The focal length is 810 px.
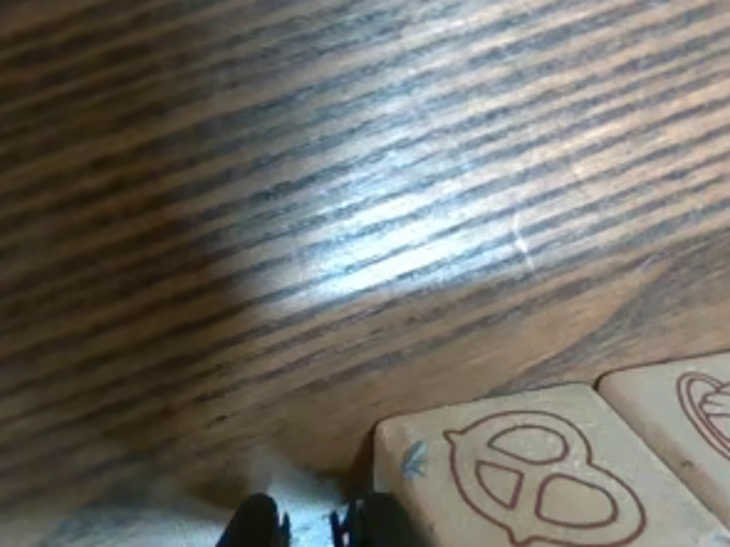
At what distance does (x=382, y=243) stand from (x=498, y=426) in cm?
2.7

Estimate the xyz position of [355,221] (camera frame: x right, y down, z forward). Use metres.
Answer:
(-0.001, -0.006, 0.088)

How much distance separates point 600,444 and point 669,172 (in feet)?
0.107

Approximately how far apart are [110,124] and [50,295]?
19 millimetres

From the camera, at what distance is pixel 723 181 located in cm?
9.8

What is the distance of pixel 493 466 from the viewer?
92 mm

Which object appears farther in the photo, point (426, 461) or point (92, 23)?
point (426, 461)

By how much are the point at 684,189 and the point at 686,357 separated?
0.079ft

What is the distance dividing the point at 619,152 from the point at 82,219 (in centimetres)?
6.0

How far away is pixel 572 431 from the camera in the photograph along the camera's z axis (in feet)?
0.320

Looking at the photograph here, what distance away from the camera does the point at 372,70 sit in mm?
81

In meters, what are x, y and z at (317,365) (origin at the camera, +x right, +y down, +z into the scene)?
(-0.006, 0.011, 0.094)

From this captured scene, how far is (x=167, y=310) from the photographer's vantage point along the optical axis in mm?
86

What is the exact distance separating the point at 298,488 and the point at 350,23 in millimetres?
57

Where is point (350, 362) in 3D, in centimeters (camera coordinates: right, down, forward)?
(-0.2, 1.0, 9.5)

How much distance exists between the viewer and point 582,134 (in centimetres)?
9.1

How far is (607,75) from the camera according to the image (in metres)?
0.088

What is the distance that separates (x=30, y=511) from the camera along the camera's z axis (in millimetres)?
93

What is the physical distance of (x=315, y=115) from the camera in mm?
82

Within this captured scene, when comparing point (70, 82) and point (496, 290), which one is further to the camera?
point (496, 290)

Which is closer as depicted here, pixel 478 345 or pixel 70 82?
pixel 70 82
